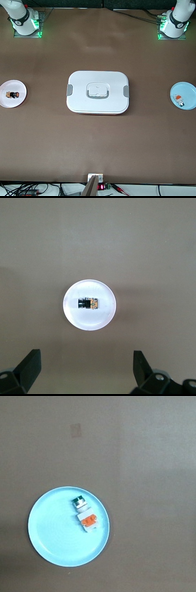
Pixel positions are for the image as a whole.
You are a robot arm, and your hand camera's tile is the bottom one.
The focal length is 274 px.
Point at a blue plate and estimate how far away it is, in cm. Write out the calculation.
Pixel: (54, 541)
Edge pixels: (27, 526), (109, 526)
Size in the image = 109 - 27 = 82 px
Actual size ≈ 18.6 cm
Distance = focal length · actual size / size in the image = 274 · 18.6 / 82 = 62.2 cm
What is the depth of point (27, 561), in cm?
64.4
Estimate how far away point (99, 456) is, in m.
0.605
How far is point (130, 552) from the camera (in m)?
0.628
